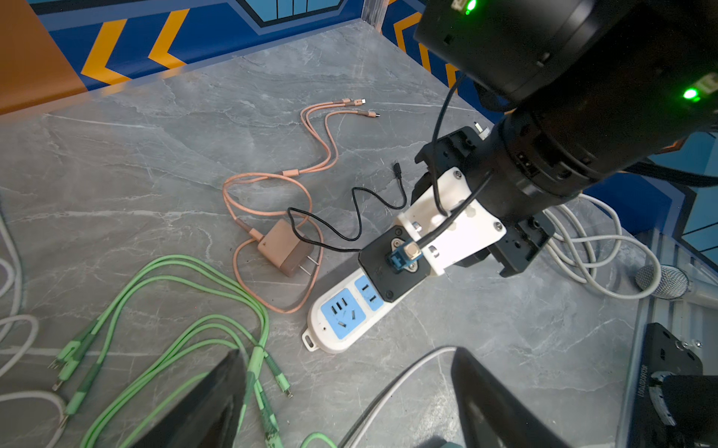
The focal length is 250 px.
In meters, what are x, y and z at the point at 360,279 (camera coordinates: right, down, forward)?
(0.009, 0.058, 0.261)

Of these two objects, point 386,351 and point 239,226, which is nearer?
point 386,351

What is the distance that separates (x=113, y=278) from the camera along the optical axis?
0.781 feet

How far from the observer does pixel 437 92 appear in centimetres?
51.8

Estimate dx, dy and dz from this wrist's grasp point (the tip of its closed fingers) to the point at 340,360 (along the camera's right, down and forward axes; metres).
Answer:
(-0.011, 0.081, 0.155)

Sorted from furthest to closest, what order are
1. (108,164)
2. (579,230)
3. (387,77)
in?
(387,77) > (579,230) > (108,164)

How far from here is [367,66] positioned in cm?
50.0

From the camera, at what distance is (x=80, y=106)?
12.32 inches

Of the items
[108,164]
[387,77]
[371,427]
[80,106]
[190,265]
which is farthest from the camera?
[387,77]

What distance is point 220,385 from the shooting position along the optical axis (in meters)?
0.072

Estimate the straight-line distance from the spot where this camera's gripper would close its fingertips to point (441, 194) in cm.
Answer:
10.7

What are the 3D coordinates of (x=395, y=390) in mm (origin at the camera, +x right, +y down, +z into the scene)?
(43, 159, 249)

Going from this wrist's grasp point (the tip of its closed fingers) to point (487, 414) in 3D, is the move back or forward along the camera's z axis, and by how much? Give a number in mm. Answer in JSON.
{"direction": "back", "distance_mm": 21}

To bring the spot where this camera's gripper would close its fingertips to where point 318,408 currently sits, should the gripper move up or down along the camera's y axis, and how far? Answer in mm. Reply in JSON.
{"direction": "down", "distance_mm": 111}

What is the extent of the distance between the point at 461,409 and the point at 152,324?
0.262 m

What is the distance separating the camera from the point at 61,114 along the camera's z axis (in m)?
0.303

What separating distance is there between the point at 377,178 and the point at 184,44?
0.365 meters

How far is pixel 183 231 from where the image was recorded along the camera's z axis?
0.273m

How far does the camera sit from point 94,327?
21.3cm

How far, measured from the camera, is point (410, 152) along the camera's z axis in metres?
0.415

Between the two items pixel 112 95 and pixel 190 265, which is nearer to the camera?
pixel 190 265

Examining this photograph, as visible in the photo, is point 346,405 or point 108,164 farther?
point 108,164

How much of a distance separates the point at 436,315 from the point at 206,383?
0.272 meters

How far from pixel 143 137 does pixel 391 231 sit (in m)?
0.345

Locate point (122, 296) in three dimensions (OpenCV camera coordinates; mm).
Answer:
(-209, 66, 229)

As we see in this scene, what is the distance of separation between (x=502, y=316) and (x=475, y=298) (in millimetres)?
37

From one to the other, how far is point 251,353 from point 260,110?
1.023ft
